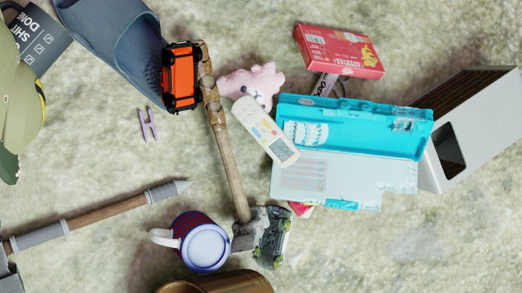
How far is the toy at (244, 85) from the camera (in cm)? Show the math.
Edges: (215, 81), (284, 81)
Physical span ~ 10.5 cm
Apparent span = 284 - 215 = 69 px
Focal length ~ 530 px
Depth = focal length * physical span / apparent span = 530 * 10.5 / 69 = 80.7 cm
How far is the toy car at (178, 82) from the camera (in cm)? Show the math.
Edges: (177, 42), (177, 114)
Physical span ~ 9.8 cm
Apparent span = 114 - 42 = 72 px
Depth = focal length * physical span / apparent span = 530 * 9.8 / 72 = 72.1 cm
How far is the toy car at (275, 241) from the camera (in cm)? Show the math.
Edges: (281, 206), (264, 268)
Physical span ~ 10.5 cm
Apparent span = sqrt((281 - 264)**2 + (268 - 206)**2) = 64 px
Depth = focal length * physical span / apparent span = 530 * 10.5 / 64 = 87.0 cm
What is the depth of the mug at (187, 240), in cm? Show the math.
Edges: (155, 228), (213, 271)
Physical span ~ 10.9 cm
Apparent span = sqrt((213 - 155)**2 + (271 - 228)**2) = 72 px
Depth = focal length * physical span / apparent span = 530 * 10.9 / 72 = 80.2 cm
